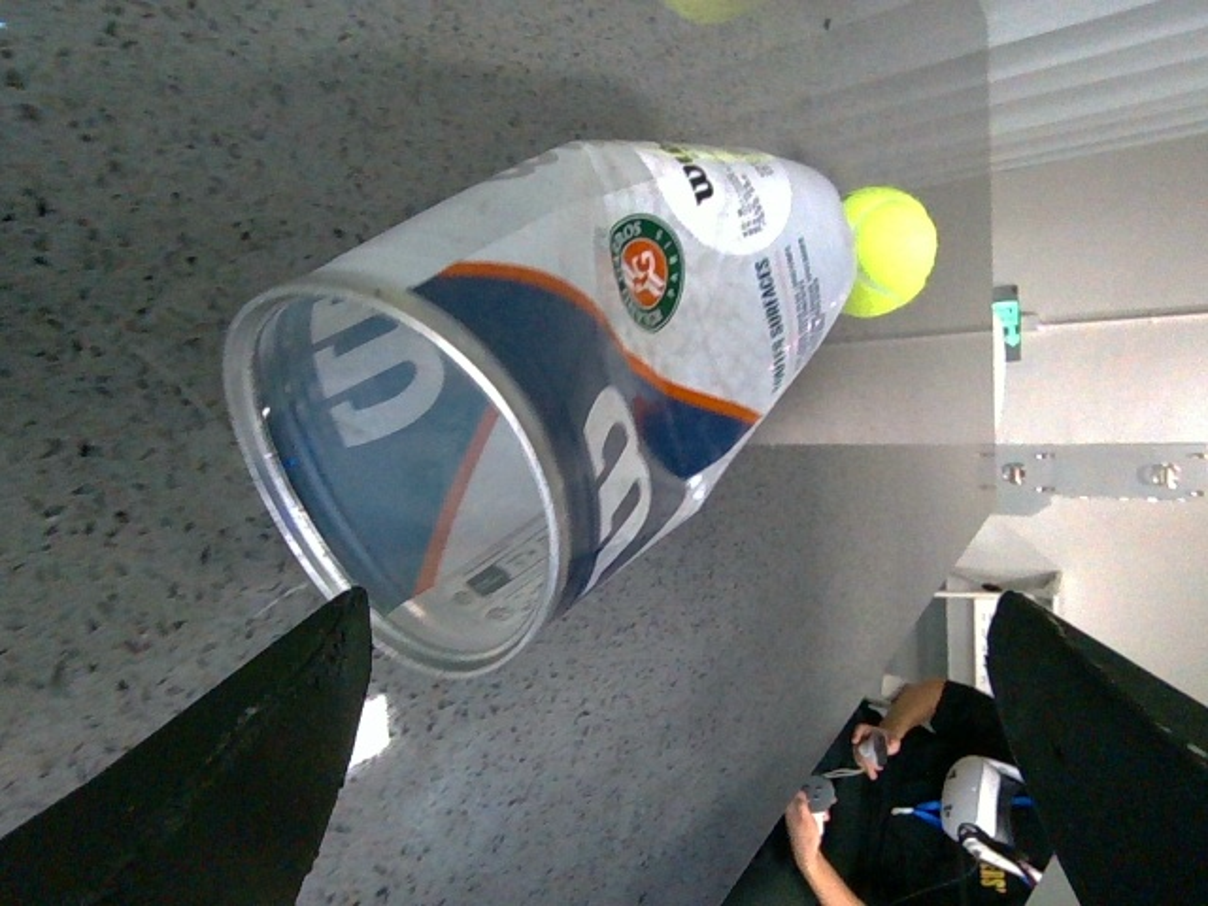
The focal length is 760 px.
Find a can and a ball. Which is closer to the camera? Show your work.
Can: at (497, 397), depth ≈ 11.1 cm
Ball: at (891, 221), depth ≈ 37.6 cm
Comparison: 11.1 < 37.6
Answer: can
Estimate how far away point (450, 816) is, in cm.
19.7
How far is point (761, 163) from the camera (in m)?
0.198
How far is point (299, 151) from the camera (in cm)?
15.8
